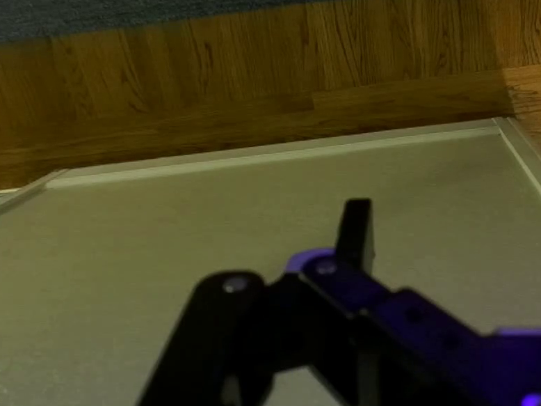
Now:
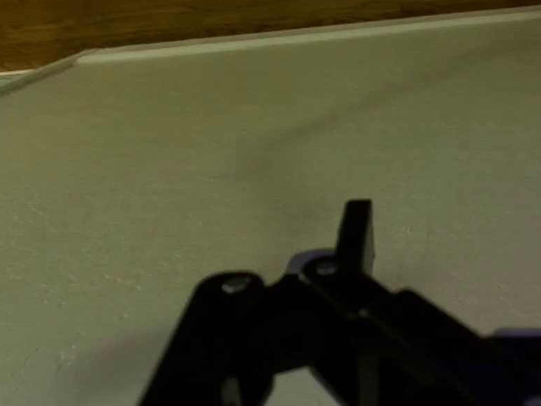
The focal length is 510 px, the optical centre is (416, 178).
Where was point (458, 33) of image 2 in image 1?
[409, 154]
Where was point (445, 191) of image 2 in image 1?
hidden
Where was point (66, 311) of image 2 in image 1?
out of view
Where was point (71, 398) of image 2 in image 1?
out of view
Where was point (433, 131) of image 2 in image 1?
hidden
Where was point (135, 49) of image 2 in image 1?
[104, 170]
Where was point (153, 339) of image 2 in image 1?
out of view
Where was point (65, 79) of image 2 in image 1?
[33, 209]
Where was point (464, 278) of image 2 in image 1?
out of view
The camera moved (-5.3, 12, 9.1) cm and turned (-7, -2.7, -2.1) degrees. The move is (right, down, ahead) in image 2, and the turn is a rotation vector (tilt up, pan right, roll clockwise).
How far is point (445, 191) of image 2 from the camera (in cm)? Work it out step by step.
In image 1: hidden, so can't triangulate
Estimated depth: about 52.7 cm
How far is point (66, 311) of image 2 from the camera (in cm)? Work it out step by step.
In image 1: out of view, so can't triangulate
Estimated depth: about 41.5 cm
